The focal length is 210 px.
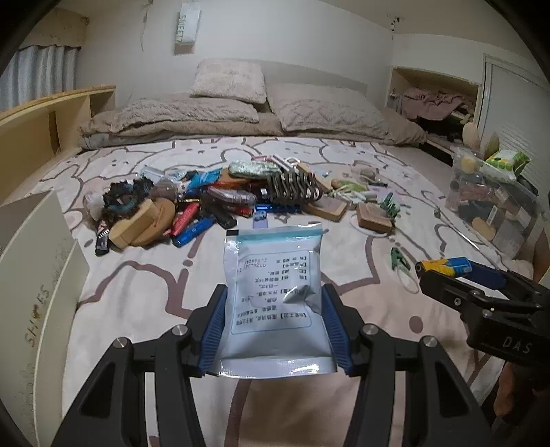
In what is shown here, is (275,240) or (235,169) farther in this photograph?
(235,169)

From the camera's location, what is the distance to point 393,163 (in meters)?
0.729

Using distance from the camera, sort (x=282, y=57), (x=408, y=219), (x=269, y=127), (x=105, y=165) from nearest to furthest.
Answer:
(x=408, y=219)
(x=105, y=165)
(x=269, y=127)
(x=282, y=57)

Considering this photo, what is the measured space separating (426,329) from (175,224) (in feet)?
1.240

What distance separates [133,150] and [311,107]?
31.69 inches

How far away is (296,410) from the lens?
0.127m

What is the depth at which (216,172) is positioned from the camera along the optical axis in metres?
0.406

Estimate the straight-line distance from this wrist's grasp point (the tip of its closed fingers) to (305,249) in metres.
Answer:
0.034

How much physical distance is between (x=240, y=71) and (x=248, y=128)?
38.8cm

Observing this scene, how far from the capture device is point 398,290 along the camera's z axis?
236 mm

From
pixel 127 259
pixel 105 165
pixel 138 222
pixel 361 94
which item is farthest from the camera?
pixel 361 94

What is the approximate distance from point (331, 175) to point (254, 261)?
482 mm

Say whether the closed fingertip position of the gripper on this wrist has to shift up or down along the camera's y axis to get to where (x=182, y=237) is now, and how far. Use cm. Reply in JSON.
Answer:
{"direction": "up", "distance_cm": 3.2}

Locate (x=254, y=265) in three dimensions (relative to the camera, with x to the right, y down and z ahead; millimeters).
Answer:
(-10, 17, 123)

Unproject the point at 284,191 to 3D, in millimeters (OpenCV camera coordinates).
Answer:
(20, -77, 359)

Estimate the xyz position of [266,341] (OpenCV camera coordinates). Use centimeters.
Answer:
(-0.3, 5.0, 9.2)

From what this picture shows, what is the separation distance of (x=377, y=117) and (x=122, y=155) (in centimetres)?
125.1

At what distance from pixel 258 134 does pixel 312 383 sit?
89.2 cm

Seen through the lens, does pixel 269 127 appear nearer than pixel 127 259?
No

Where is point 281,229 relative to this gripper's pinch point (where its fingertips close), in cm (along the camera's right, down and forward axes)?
(0.6, -3.9, 1.2)

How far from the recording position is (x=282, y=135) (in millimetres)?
867

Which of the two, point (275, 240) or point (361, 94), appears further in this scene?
point (361, 94)

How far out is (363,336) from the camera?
7.1cm

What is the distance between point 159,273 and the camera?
23.3 cm

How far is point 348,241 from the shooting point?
315 mm

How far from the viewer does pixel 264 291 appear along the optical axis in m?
0.109

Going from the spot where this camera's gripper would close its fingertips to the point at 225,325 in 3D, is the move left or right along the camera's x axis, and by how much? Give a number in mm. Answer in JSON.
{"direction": "left", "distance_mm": 24}
